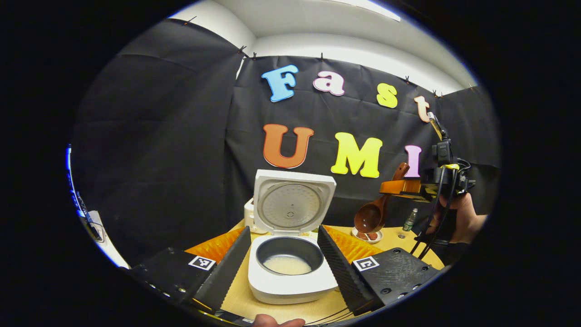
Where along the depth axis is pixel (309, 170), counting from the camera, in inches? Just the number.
33.8
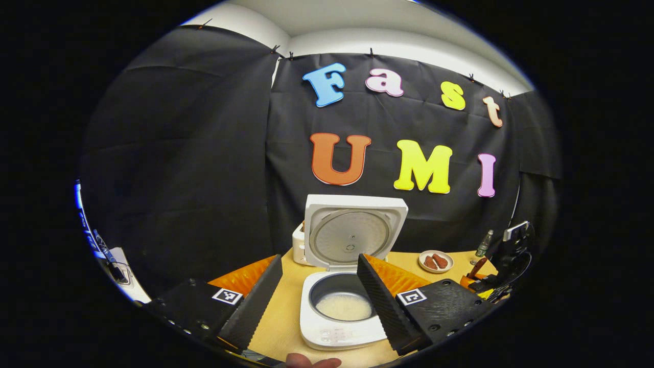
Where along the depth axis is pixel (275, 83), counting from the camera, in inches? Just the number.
29.6
